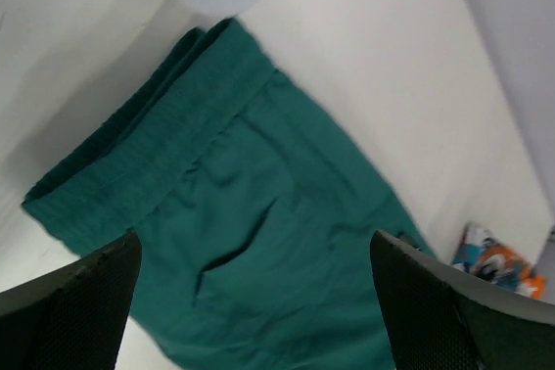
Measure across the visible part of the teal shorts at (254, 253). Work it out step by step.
Real span ≈ 25.8 cm
Edge pixels: (160, 346), (359, 152)
Span in the image = sqrt((359 - 160)^2 + (346 - 152)^2) = 278 px
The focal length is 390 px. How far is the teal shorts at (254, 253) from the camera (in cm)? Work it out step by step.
Depth = focal length * real span / span in the image = 390 * 25.8 / 278 = 36.2 cm
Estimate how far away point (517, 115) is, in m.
0.633
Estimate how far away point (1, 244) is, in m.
0.250
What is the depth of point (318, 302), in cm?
40.4
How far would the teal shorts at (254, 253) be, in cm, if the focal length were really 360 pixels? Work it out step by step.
Depth = focal length * real span / span in the image = 360 * 25.8 / 278 = 33.4 cm
